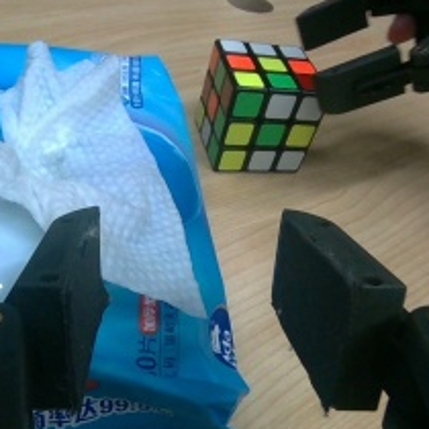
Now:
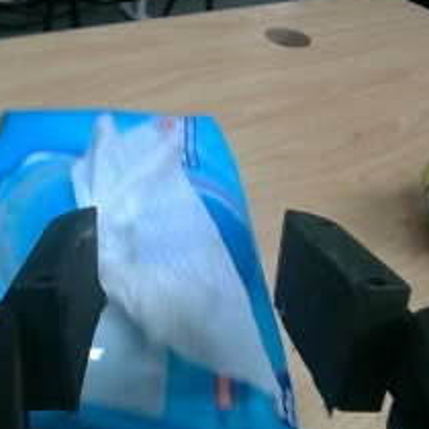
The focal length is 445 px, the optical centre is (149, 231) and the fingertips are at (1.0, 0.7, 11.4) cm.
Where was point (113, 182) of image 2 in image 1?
[44, 109]
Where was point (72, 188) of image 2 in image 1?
out of view
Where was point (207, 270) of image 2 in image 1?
[139, 198]
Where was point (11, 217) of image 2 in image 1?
out of view
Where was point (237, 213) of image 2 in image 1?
[179, 150]
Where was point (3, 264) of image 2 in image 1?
out of view
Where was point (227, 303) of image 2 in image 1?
[159, 231]
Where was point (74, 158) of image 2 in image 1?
[5, 89]
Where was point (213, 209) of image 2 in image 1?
[152, 143]
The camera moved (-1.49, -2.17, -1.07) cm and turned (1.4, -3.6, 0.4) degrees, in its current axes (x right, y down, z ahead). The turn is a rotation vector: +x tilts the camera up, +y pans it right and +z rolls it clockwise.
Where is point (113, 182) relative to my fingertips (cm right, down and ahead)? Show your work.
In image 1: (44, 109)
Lens distortion: small
Corrected for the turn = (44, 109) rotated by (-1.4, 3.6, -0.4) degrees = (73, 123)
Parallax in y = 123 - 182 = -59 px
Pixels from centre = 123 - 231 = -108 px
Depth = (focal length × move down - pixels from centre × move ahead) / parallax = (445 × (-2.17) - (-108) × (-1.07)) / (-59) = (-965.65 - 115.56) / (-59) = -1081.21 / (-59) = 18.3 cm
Right of the camera = (x - centre x) × depth / focal length = (113 - 149) × 18.3 / 445 = -1.5 cm
Down from the camera = (y - centre y) × depth / focal length = (182 - 231) × 18.3 / 445 = -2.0 cm
From the fingertips = (right, down, depth) - fingertips = (-1.5, -2.0, 18.3) - (1.0, 0.7, 11.4) = (-2.5, -2.7, 6.9) cm
Between the fingers? no
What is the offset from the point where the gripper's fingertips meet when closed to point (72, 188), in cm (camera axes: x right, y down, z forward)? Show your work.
In image 1: out of view, so can't triangulate
Depth ≈ 18.8 cm
Right of the camera = (x - centre x) × depth / focal length = (72 - 149) × 18.8 / 445 = -3.3 cm
Down from the camera = (y - centre y) × depth / focal length = (188 - 231) × 18.8 / 445 = -1.8 cm
From the fingertips = (right, down, depth) - fingertips = (-3.3, -1.8, 18.8) - (1.0, 0.7, 11.4) = (-4.3, -2.5, 7.4) cm
Between the fingers? no
